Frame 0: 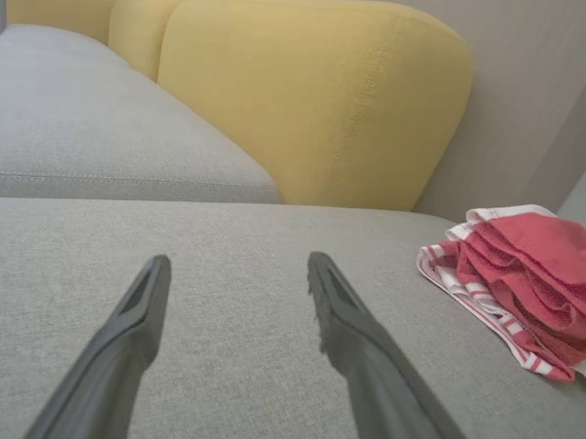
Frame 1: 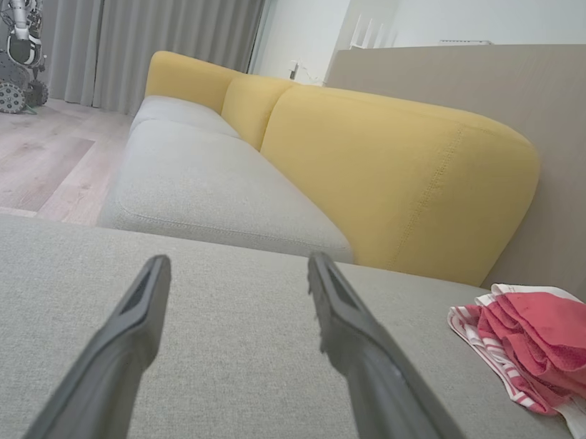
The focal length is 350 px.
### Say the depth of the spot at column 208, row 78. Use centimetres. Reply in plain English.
264.1 cm, roughly.

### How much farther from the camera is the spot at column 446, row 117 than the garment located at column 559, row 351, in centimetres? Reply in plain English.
41.2 cm, approximately.

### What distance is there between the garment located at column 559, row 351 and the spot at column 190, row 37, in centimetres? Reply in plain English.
Estimated: 360.9 cm.

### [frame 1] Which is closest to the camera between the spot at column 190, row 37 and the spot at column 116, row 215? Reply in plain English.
Should be the spot at column 116, row 215.

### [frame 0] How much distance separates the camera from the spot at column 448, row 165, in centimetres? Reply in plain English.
Depth: 80.6 cm.

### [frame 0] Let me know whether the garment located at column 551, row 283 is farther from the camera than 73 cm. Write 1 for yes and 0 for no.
0

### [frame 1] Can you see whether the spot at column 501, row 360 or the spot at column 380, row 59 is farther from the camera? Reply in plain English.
The spot at column 380, row 59.

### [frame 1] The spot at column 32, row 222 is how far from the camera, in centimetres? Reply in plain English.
Roughly 41.3 cm from the viewpoint.

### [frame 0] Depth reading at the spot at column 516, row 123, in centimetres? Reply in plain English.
The camera is 71.8 cm from the spot at column 516, row 123.

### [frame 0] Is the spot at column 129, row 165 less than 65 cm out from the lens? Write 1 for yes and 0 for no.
1

